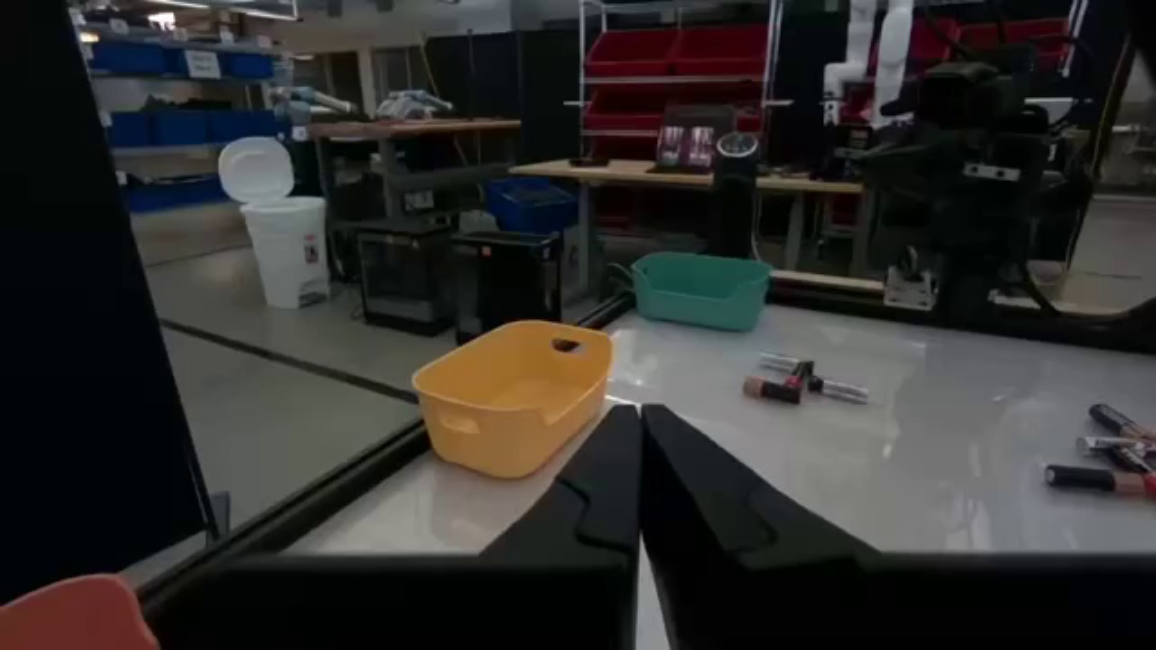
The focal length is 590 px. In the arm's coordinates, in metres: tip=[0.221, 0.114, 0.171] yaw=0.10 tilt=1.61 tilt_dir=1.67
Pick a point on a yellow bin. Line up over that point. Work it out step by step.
Yellow bin: at (512, 390)
Spot straight below the gripper: below the picture
Error right in the picture: about -0.070 m
Error up in the picture: about 0.364 m
Picture right, in the arm's axes = (cos(yaw), sin(yaw)) = (cos(0.10), sin(0.10)) = (0.995, 0.100)
Picture up, in the arm's axes = (-sin(yaw), cos(yaw)) = (-0.100, 0.995)
Move = error right * picture right + error up * picture up = -0.070 * (0.995, 0.100) + 0.364 * (-0.100, 0.995) = (-0.106, 0.355) m
New position = tip + move = (0.221, 0.114) + (-0.106, 0.355) = (0.115, 0.469) m
Length of the move = sqrt((-0.106)^2 + 0.355^2) = 0.370 m
Already lined up (within 0.02 m)? 0.370 >= 0.02, so no
